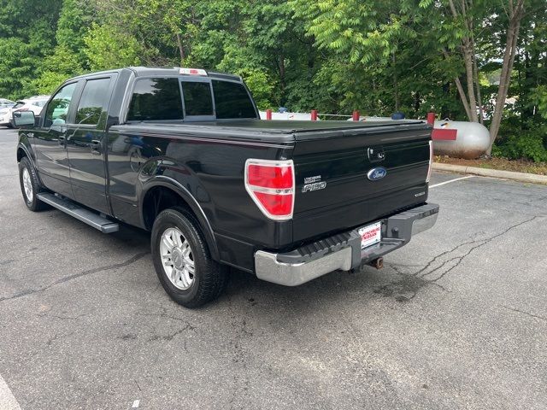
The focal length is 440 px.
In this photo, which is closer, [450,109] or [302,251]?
[302,251]

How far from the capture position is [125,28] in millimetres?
20297

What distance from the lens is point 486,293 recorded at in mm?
3883

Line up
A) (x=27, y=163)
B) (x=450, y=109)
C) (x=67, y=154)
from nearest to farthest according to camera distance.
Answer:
(x=67, y=154) → (x=27, y=163) → (x=450, y=109)

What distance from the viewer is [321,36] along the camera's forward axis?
10.4m

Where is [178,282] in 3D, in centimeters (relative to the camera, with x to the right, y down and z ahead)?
(-79, 64, 365)

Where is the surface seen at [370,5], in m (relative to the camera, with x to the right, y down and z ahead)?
(2.14, -4.41, 9.72)

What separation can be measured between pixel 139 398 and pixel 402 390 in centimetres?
154

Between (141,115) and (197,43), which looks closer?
(141,115)

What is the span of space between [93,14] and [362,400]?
89.5 feet

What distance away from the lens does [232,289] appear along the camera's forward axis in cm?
394

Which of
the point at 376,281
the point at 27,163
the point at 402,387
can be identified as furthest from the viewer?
the point at 27,163

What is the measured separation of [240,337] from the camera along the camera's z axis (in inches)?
125

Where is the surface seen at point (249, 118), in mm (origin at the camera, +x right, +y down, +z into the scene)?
(-289, -1067, 5406)

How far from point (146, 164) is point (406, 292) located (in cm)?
251

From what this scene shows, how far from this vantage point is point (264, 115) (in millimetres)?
15320

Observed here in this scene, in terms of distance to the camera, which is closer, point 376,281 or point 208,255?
point 208,255

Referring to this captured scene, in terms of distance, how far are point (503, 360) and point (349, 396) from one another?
3.72ft

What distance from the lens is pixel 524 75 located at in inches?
445

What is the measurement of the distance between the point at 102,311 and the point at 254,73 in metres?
13.9

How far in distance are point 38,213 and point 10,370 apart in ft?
13.8

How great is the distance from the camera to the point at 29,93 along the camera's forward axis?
30453 mm

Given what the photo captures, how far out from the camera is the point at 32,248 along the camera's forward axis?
5.04 meters
